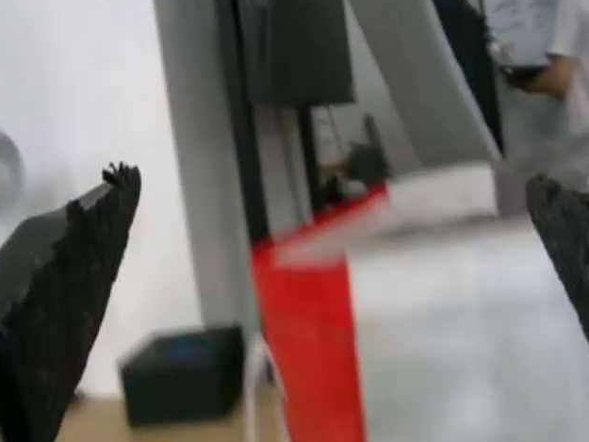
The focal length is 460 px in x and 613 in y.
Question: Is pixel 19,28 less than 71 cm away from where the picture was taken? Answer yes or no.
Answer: No

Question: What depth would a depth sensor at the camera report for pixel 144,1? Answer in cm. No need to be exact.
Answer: 87 cm, roughly.

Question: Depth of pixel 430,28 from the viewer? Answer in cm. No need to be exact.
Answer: 155 cm from the camera.

